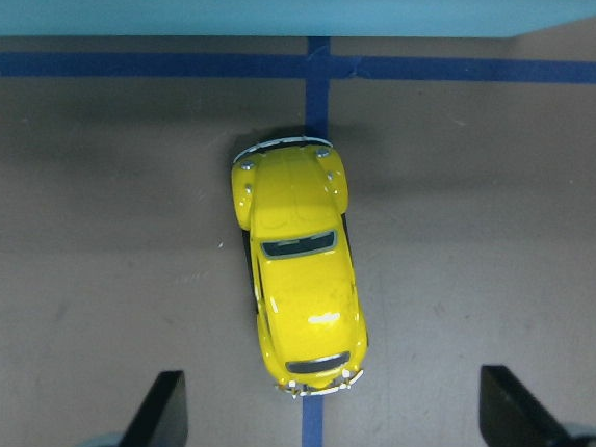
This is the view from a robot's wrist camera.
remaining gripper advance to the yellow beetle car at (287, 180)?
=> About 1.6 inches.
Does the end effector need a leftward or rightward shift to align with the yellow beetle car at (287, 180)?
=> Left.
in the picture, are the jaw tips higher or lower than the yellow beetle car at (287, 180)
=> Lower.
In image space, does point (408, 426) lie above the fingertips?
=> No.
